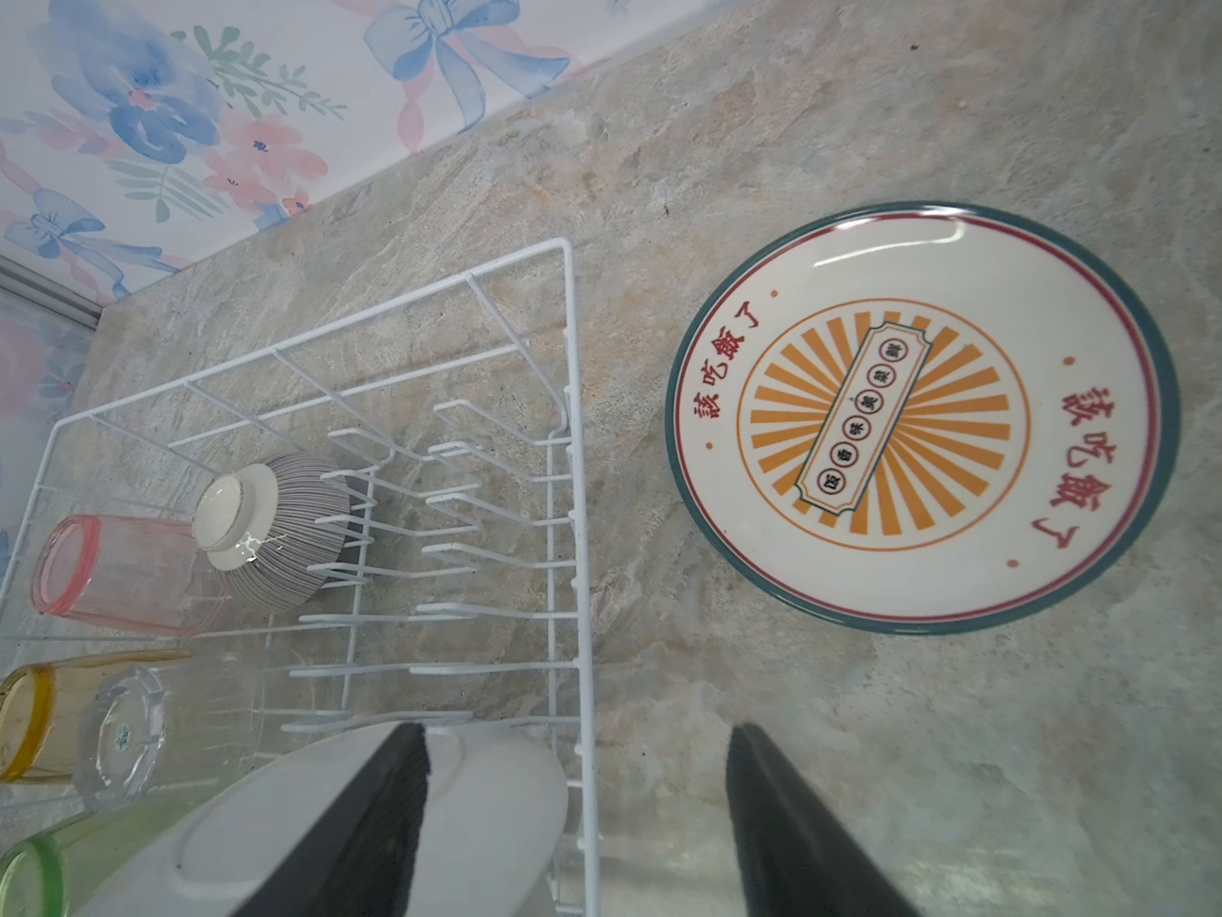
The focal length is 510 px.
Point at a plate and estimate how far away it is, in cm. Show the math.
Pixel: (922, 396)
Opposite edges: (916, 203), (929, 632)
Span in pixels = sqrt((929 - 916)^2 + (632 - 203)^2) = 429 px
Physical span: about 19.5 cm
Depth = focal length * physical span / span in pixels = 510 * 19.5 / 429 = 23.2 cm
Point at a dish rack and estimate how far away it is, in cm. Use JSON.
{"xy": [428, 390], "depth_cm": 41.1}
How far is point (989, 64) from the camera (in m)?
0.302
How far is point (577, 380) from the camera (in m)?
0.217
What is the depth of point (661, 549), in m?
0.297
